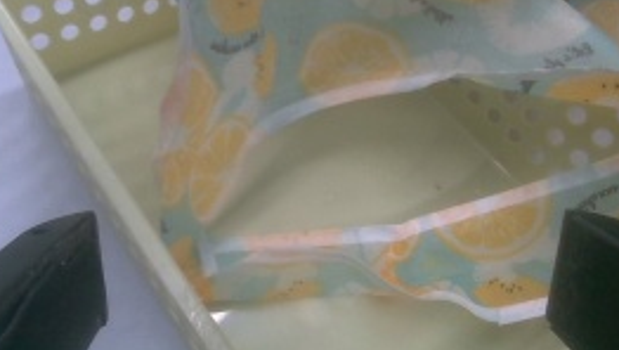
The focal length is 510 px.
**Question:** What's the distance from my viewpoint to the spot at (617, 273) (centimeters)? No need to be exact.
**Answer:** 8 cm

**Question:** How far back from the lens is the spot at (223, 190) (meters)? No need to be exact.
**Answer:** 0.23 m

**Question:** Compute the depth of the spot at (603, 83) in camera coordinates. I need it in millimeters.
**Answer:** 218 mm

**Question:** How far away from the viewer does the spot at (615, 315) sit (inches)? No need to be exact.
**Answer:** 3 in

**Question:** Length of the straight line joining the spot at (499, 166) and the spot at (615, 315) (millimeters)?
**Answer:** 215 mm

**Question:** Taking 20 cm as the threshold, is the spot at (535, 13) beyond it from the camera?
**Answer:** Yes

